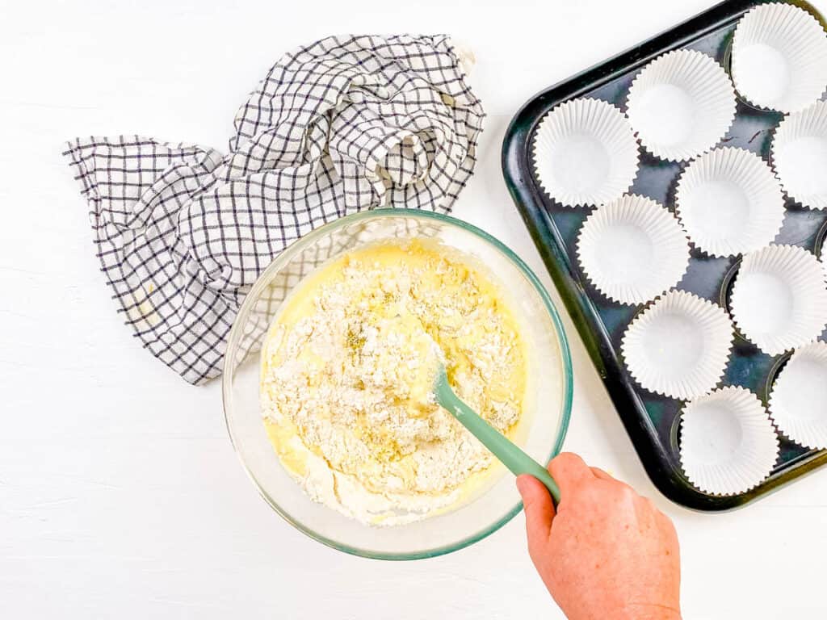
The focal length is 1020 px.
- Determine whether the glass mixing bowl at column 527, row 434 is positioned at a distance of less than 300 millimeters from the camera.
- no
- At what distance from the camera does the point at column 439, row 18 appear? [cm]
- roughly 72.6 centimeters
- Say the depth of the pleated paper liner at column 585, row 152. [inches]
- roughly 28.2 inches
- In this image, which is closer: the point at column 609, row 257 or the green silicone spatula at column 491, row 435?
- the green silicone spatula at column 491, row 435
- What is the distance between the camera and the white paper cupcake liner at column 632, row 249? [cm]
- roughly 71.7 centimeters
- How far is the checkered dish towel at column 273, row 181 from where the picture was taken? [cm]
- roughly 69.5 centimeters
